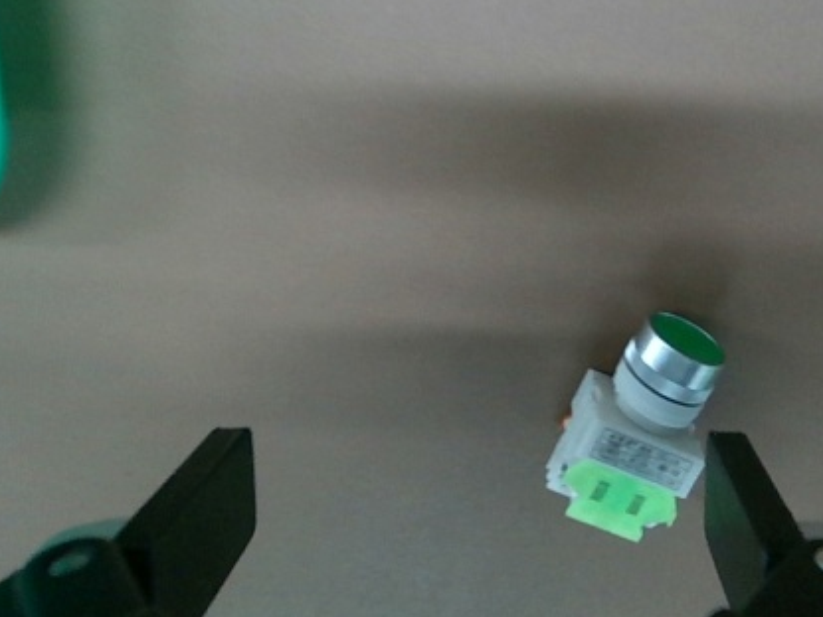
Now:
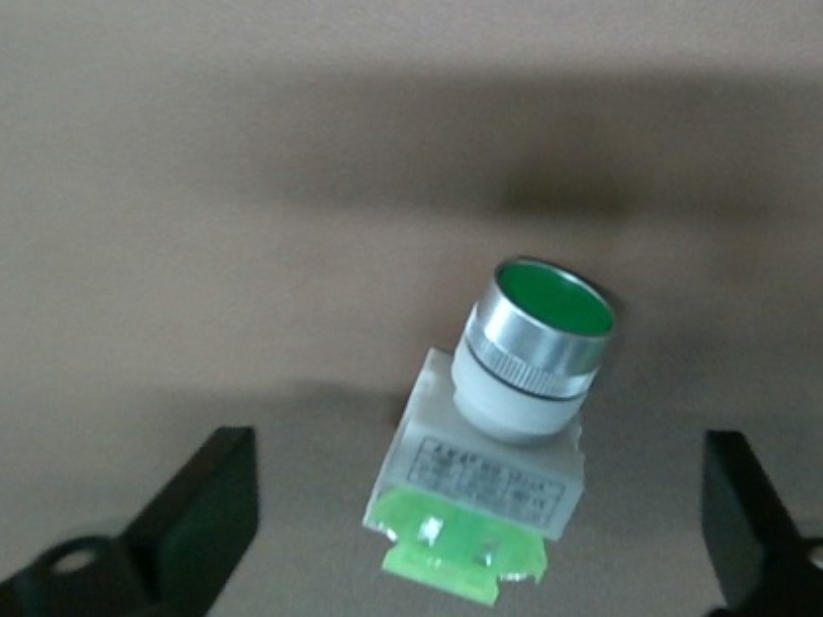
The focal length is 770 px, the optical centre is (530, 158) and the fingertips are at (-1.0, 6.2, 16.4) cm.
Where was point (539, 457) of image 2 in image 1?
[675, 442]
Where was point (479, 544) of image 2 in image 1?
[632, 500]
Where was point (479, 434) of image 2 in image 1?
[636, 426]
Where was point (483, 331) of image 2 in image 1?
[641, 357]
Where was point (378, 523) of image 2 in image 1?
[565, 486]
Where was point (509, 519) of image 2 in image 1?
[654, 483]
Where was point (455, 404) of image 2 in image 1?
[618, 406]
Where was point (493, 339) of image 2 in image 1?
[648, 363]
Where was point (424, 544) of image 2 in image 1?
[595, 499]
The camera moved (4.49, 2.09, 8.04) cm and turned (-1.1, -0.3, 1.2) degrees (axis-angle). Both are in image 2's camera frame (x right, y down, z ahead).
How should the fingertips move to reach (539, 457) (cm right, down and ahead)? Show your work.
In image 1: (675, 442)
Lens distortion: small
With the camera's turn undone = (675, 442) rotated by (1.1, 0.3, -1.2) degrees = (684, 422)
Disparity in x = 684 − 539 = 145 px
Pixels from centre = 684 − 530 = 154 px
Depth = (focal length × move right − pixels from centre × move ahead) ÷ disparity = (770 × 4.49 − 154 × 8.04) ÷ 145 = (3457.3 − 1238.16) ÷ 145 = 2219.14 ÷ 145 = 15.3 cm
Right of the camera = (x − centre x) × depth ÷ focal length = (539 − 530) × 15.3 ÷ 770 = 0.2 cm
Down from the camera = (y − centre y) × depth ÷ focal length = (457 − 158) × 15.3 ÷ 770 = 5.9 cm
From the fingertips = (right, down, depth) − fingertips = (0.2, 5.9, 15.3) − (-1.0, 6.2, 16.4) = (1.2, -0.3, -1.1) cm
Between the fingers? yes
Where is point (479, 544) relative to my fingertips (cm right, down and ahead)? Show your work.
In image 1: (632, 500)
Lens distortion: small
With the camera's turn undone = (632, 500) rotated by (1.1, 0.3, -1.2) degrees = (642, 480)
Disparity in x = 642 − 479 = 163 px
Pixels from centre = 642 − 530 = 112 px
Depth = (focal length × move right − pixels from centre × move ahead) ÷ disparity = (770 × 4.49 − 112 × 8.04) ÷ 163 = (3457.3 − 900.48) ÷ 163 = 2556.82 ÷ 163 = 15.7 cm
Right of the camera = (x − centre x) × depth ÷ focal length = (479 − 530) × 15.7 ÷ 770 = -1.0 cm
Down from the camera = (y − centre y) × depth ÷ focal length = (544 − 158) × 15.7 ÷ 770 = 7.9 cm
From the fingertips = (right, down, depth) − fingertips = (-1.0, 7.9, 15.7) − (-1.0, 6.2, 16.4) = (0.0, 1.7, -0.7) cm
Between the fingers? maybe
